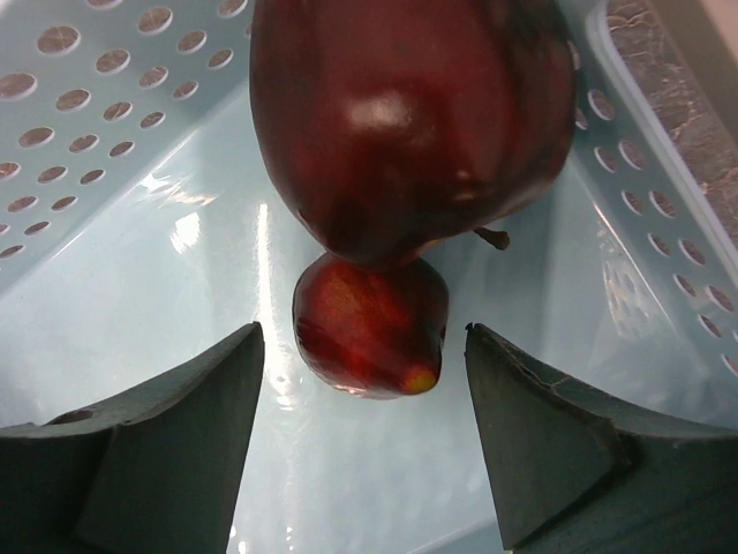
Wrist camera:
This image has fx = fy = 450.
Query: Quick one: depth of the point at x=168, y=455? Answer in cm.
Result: Somewhere near 7.8 cm.
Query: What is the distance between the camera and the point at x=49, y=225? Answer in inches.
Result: Looks like 6.2 in.
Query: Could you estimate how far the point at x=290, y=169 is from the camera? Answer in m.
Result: Estimated at 0.100 m.
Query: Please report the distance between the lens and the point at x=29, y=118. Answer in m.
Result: It's 0.109 m away.
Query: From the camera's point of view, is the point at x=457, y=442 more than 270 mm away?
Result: nope
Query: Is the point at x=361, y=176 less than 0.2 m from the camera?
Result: yep
